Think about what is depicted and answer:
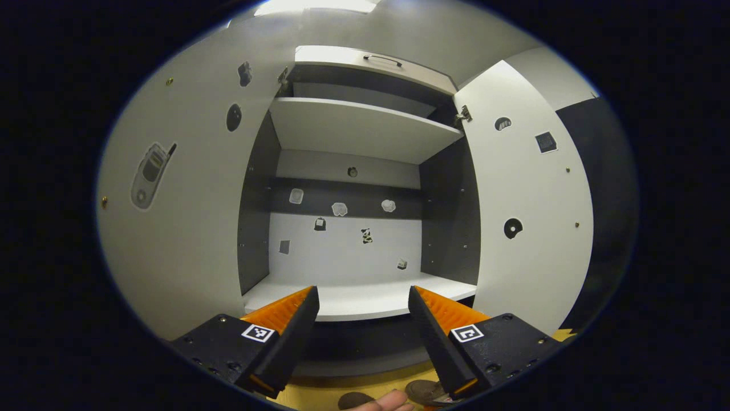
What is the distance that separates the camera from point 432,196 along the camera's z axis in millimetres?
539

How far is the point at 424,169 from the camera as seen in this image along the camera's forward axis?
58.3cm

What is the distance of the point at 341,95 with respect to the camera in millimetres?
461

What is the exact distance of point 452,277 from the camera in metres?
0.412

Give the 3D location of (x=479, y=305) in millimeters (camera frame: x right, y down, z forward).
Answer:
(245, 234, 281)

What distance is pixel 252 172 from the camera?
0.969ft

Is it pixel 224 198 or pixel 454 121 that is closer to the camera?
pixel 224 198

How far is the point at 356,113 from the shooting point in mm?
356

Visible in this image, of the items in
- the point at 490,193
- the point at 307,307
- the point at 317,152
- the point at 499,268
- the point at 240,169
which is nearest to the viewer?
the point at 307,307

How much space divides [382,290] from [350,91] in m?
0.617

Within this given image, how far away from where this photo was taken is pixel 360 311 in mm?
252

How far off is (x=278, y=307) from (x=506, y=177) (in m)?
0.406

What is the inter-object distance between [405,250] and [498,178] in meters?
0.371

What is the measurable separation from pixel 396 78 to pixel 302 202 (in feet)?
1.585

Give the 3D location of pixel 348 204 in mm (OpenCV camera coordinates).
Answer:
(-50, -16, 528)

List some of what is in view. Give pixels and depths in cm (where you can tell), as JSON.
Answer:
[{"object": "open shoe cabinet", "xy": [353, 188], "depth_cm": 54.0}, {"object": "brown shoe", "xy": [425, 391]}, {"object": "yellow floor", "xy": [365, 388]}]

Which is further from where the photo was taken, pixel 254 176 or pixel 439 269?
pixel 439 269

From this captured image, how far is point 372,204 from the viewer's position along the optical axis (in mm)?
547
